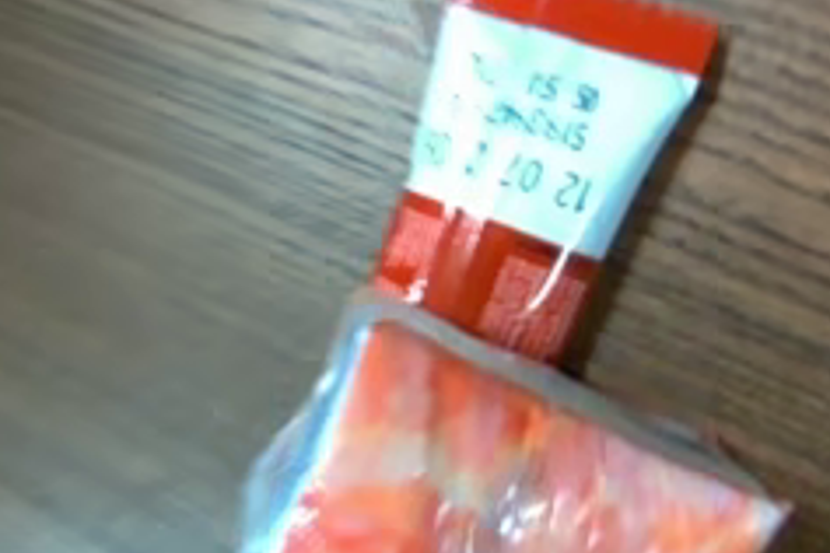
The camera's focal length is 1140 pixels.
1. How wide is the white label at (544, 120) where the fingers would close on it?
2.9 cm
